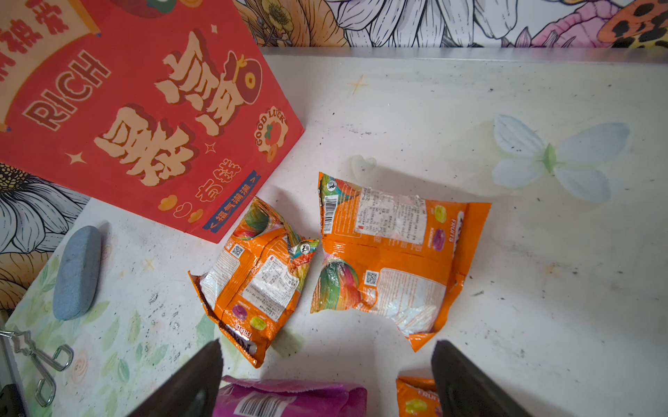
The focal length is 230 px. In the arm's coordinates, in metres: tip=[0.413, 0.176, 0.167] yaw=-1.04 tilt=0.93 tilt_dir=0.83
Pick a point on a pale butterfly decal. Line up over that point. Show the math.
Pale butterfly decal: at (571, 161)
Going straight down, the gripper lands at: (383, 338)
Error right in the picture ≈ 0.191 m
Error up in the picture ≈ 0.144 m
Picture right, in the arm's axes = (cos(yaw), sin(yaw)) = (cos(-1.04), sin(-1.04)) = (0.506, -0.862)
Picture up, in the arm's axes = (-sin(yaw), cos(yaw)) = (0.862, 0.506)
Move = error right * picture right + error up * picture up = 0.191 * (0.506, -0.862) + 0.144 * (0.862, 0.506) = (0.221, -0.092) m
New position = tip + move = (0.413, 0.176) + (0.221, -0.092) = (0.634, 0.084) m
Distance to move = sqrt(0.221^2 + (-0.092)^2) = 0.239 m
Lined up before the move (within 0.02 m)? 0.239 >= 0.02, so no
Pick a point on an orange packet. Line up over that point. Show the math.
Orange packet: at (418, 400)
Going straight down, the gripper lands at: (383, 338)
Error right in the picture ≈ 0.027 m
Error up in the picture ≈ -0.038 m
Picture right, in the arm's axes = (cos(yaw), sin(yaw)) = (cos(-1.04), sin(-1.04)) = (0.506, -0.862)
Picture up, in the arm's axes = (-sin(yaw), cos(yaw)) = (0.862, 0.506)
Move = error right * picture right + error up * picture up = 0.027 * (0.506, -0.862) + (-0.038) * (0.862, 0.506) = (-0.019, -0.043) m
New position = tip + move = (0.413, 0.176) + (-0.019, -0.043) = (0.394, 0.133) m
Distance to move = sqrt((-0.019)^2 + (-0.043)^2) = 0.047 m
Lined up before the move (within 0.02 m)? 0.047 >= 0.02, so no
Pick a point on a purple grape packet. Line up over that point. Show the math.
Purple grape packet: at (251, 397)
Going straight down, the gripper lands at: (383, 338)
Error right in the picture ≈ -0.099 m
Error up in the picture ≈ -0.038 m
Picture right, in the arm's axes = (cos(yaw), sin(yaw)) = (cos(-1.04), sin(-1.04)) = (0.506, -0.862)
Picture up, in the arm's axes = (-sin(yaw), cos(yaw)) = (0.862, 0.506)
Move = error right * picture right + error up * picture up = -0.099 * (0.506, -0.862) + (-0.038) * (0.862, 0.506) = (-0.083, 0.066) m
New position = tip + move = (0.413, 0.176) + (-0.083, 0.066) = (0.330, 0.242) m
Distance to move = sqrt((-0.083)^2 + 0.066^2) = 0.106 m
Lined up before the move (within 0.02 m)? 0.106 >= 0.02, so no
